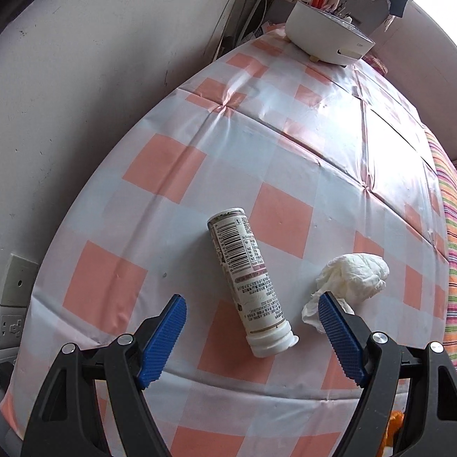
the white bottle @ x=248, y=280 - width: 3 centimeters
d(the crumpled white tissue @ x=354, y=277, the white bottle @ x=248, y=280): 8 centimeters
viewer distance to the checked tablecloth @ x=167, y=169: 16 centimeters
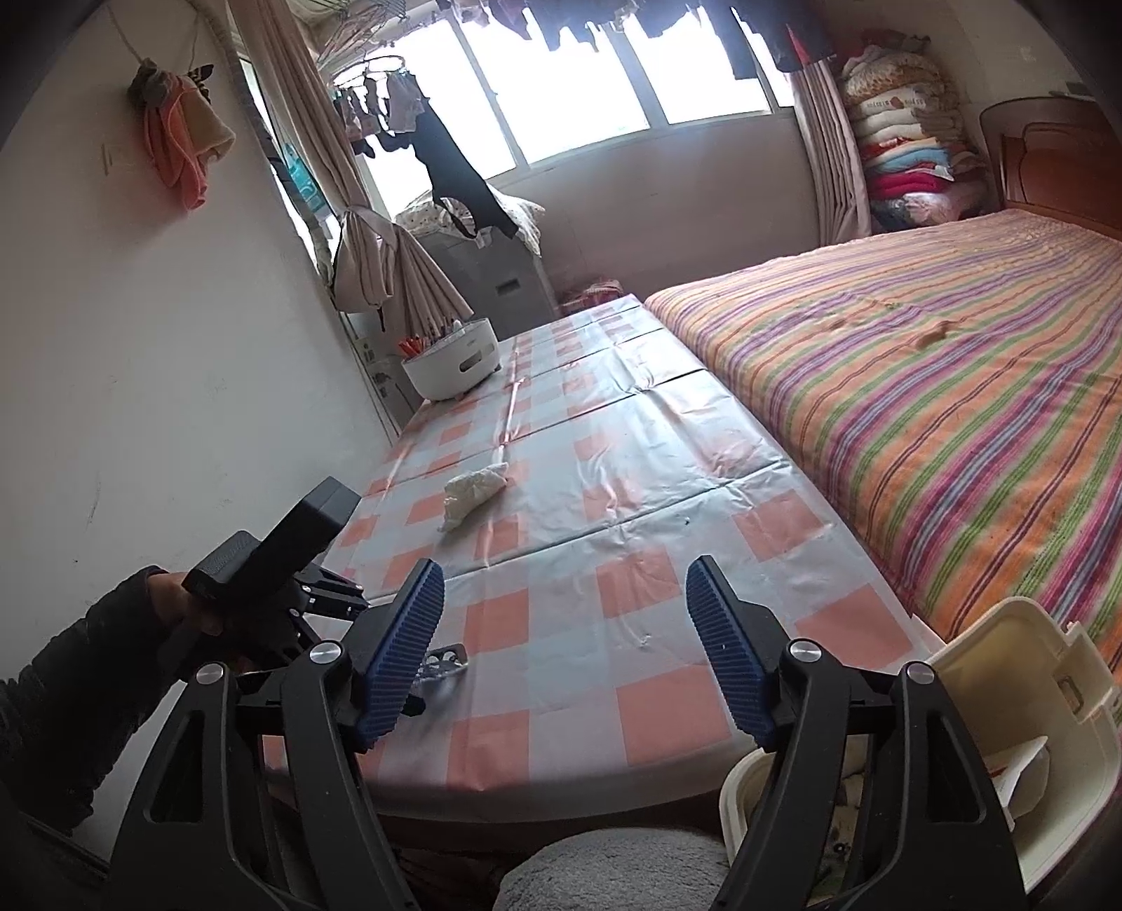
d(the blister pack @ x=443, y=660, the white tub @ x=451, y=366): 66 centimeters
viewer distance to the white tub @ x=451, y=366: 84 centimeters
